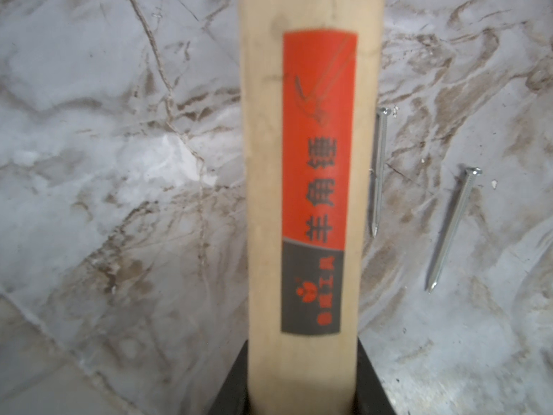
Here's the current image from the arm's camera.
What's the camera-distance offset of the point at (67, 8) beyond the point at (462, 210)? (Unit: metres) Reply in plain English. The camera's distance to the point at (67, 8) is greater than its distance to the point at (462, 210) by 0.028 m.
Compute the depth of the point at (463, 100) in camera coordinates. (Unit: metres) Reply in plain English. The camera is separated from the point at (463, 100) by 0.122 m.
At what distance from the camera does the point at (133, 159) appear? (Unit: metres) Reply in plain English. Measured from the camera, the point at (133, 159) is 0.118 m away.
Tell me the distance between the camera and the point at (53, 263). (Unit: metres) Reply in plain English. From where the picture was taken, the point at (53, 263) is about 0.110 m away.
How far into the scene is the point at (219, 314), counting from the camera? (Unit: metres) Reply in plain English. The depth of the point at (219, 314) is 0.104 m.
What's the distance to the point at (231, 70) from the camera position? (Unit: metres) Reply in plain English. Relative to the camera, the point at (231, 70) sits at a depth of 0.127 m.
